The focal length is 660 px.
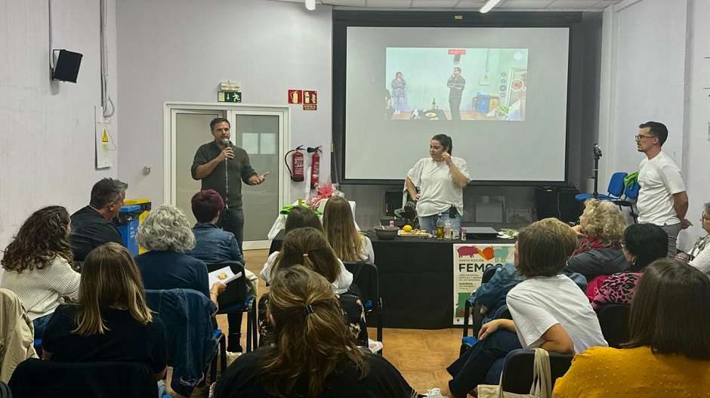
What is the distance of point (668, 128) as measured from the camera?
21.8ft

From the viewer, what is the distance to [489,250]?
16.0ft

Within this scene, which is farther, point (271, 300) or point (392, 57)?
point (392, 57)

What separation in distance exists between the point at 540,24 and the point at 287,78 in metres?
3.33

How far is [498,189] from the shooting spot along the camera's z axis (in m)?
9.21

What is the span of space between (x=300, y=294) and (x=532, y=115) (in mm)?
7441

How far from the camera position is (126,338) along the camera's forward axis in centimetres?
220

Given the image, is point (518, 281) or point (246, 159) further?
point (246, 159)

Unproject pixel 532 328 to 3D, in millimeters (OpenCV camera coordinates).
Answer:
(658, 482, 2445)

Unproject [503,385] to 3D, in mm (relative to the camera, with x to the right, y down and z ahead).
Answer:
(492, 619, 2186)

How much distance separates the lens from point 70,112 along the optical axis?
6.36 m

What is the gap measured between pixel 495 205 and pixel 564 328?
22.4 ft

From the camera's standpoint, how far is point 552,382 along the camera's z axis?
215cm

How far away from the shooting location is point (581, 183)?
30.8 ft

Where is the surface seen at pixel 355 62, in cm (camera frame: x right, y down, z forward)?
(0, -177, 855)

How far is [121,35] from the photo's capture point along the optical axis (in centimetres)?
805

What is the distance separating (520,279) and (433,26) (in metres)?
5.95

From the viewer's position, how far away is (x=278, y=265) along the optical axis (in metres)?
3.07

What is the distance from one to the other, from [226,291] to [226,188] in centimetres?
242

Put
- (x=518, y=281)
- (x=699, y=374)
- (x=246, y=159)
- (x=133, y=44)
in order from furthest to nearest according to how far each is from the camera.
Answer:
(x=133, y=44)
(x=246, y=159)
(x=518, y=281)
(x=699, y=374)

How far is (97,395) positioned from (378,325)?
2.17 m

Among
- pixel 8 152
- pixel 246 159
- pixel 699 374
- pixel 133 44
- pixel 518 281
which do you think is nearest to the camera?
pixel 699 374

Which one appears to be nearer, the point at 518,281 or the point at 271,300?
the point at 271,300
